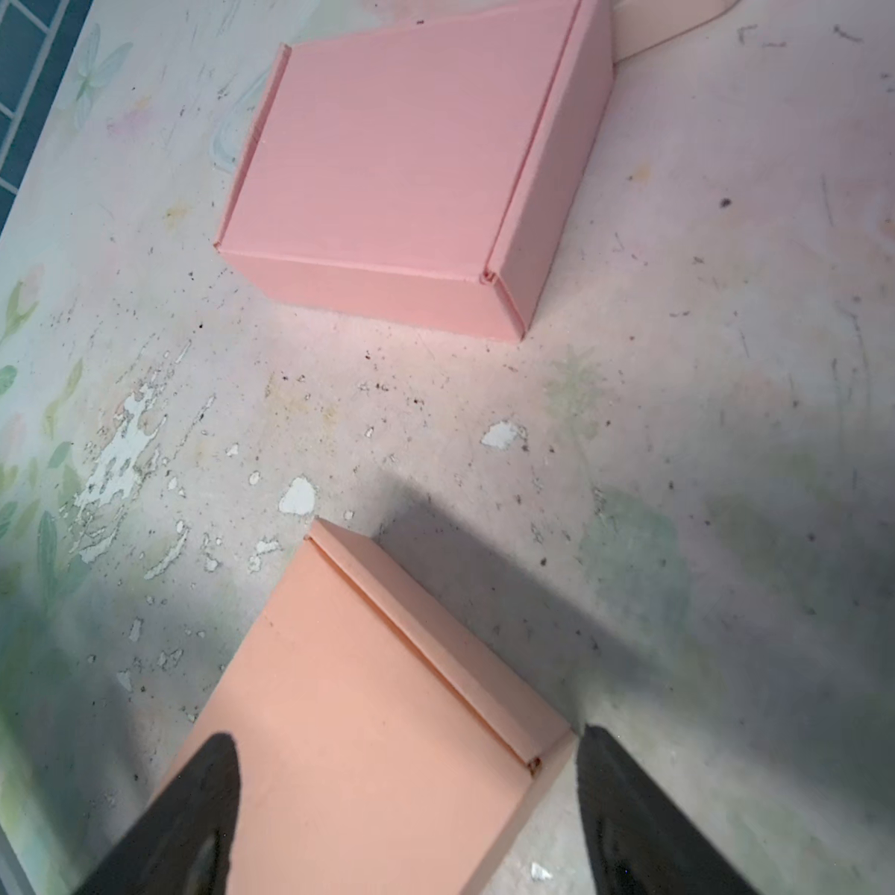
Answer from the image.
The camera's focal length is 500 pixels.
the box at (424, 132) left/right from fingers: Right: 12 mm.
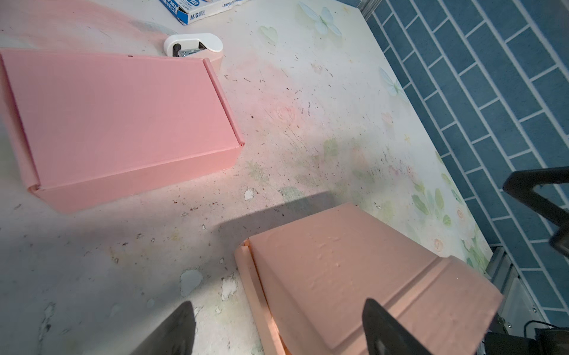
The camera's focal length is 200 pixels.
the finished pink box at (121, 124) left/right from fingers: Left: 120 mm.
